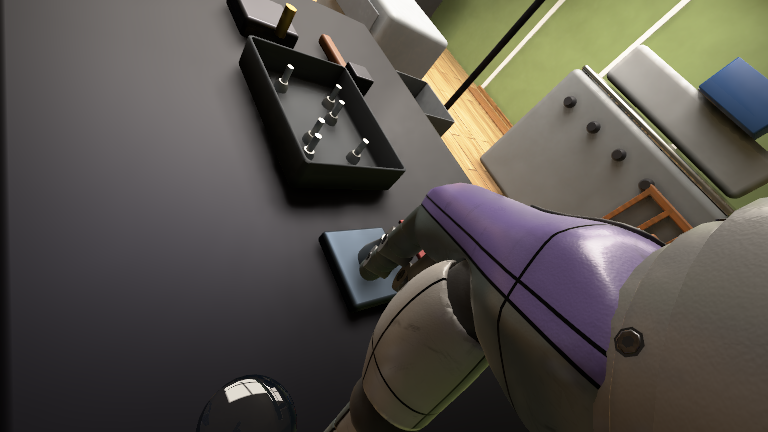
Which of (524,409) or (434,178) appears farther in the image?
(434,178)

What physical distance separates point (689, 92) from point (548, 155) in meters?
0.92

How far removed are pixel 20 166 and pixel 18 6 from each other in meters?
0.27

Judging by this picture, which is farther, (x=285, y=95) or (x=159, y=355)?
(x=285, y=95)

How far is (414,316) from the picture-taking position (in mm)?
89

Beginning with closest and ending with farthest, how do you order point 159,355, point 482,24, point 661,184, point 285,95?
point 159,355 → point 285,95 → point 661,184 → point 482,24

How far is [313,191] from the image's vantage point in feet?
1.86

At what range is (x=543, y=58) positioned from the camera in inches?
171.36

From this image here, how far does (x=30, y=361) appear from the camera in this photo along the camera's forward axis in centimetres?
27.1

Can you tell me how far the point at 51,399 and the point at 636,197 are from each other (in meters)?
2.89

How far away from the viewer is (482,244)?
0.281 ft

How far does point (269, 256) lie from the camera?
449 mm

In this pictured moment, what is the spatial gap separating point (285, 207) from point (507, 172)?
2.87 metres

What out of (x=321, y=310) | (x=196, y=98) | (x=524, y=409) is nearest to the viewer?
(x=524, y=409)

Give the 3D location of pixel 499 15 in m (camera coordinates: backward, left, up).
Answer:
(-4.733, -1.538, 2.670)

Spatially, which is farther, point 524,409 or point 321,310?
point 321,310

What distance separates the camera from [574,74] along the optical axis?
2686mm

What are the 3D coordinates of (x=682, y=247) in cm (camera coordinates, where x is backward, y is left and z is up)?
(-5.2, -4.4, -0.5)

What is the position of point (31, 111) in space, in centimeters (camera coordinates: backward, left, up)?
(-38.5, 38.1, 11.3)

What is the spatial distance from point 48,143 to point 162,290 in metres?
0.20

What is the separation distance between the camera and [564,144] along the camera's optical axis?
2.75m

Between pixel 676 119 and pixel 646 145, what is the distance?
0.914ft

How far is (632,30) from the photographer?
12.175ft
